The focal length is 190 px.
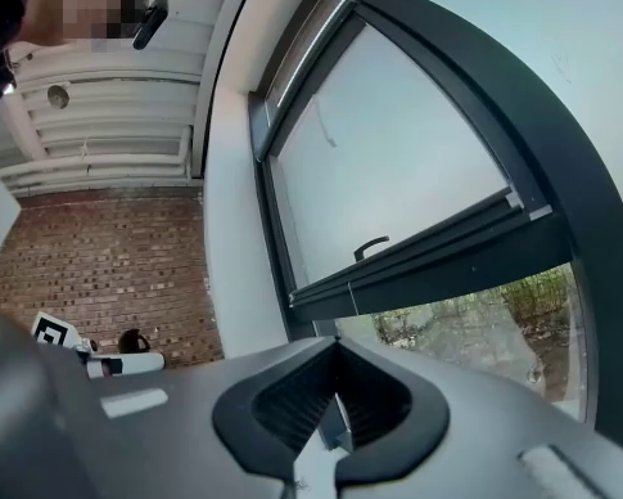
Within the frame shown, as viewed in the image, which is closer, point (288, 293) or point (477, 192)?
point (477, 192)

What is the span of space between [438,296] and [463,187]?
211 mm

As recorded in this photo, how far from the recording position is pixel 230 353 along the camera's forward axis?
26.49 inches

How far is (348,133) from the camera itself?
533 mm

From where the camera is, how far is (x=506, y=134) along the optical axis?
16.0 cm

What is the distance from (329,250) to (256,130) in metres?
0.921

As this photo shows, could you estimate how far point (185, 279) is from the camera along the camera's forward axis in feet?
5.267

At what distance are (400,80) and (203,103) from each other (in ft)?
5.218

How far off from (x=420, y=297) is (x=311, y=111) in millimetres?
787

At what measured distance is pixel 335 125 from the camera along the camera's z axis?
1.899 ft

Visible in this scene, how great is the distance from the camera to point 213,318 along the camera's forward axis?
5.263ft

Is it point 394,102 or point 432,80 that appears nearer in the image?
point 432,80

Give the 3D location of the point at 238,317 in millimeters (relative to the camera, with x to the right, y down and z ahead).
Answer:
(-291, 264, 735)

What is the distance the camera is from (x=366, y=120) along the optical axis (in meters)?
0.469

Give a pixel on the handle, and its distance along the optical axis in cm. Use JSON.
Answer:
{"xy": [361, 251], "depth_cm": 50.7}

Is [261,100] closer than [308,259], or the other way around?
[308,259]

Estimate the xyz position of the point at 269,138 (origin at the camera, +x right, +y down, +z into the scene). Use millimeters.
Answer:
(-213, -523, 844)

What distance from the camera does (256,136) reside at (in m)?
1.044
